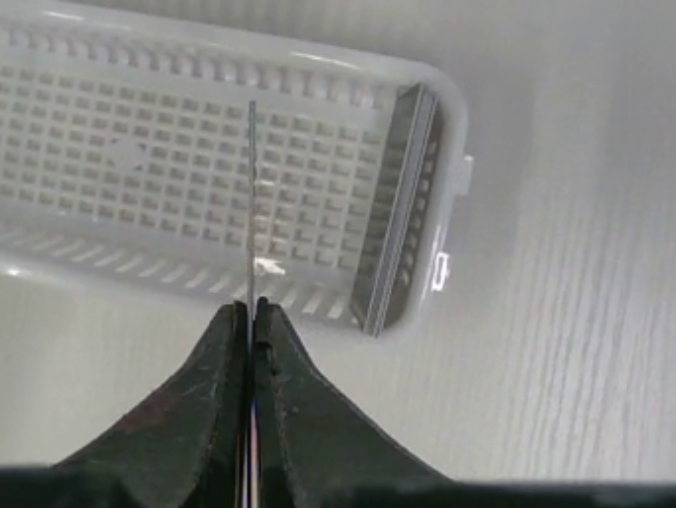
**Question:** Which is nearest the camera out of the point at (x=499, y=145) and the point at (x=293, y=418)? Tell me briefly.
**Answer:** The point at (x=293, y=418), I think.

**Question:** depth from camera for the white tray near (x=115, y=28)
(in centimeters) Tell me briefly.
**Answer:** Looks like 31.5cm.

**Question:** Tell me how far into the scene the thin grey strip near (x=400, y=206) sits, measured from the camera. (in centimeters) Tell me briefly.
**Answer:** Depth: 31.5cm.

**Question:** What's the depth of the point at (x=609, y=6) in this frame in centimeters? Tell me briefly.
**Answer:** Around 30.3cm.

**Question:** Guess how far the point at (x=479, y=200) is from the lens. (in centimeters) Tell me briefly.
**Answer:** About 31.5cm.

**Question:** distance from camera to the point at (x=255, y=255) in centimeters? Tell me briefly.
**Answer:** 32.4cm from the camera.

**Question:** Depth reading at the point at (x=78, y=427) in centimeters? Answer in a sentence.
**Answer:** The point at (x=78, y=427) sits about 33.9cm away.

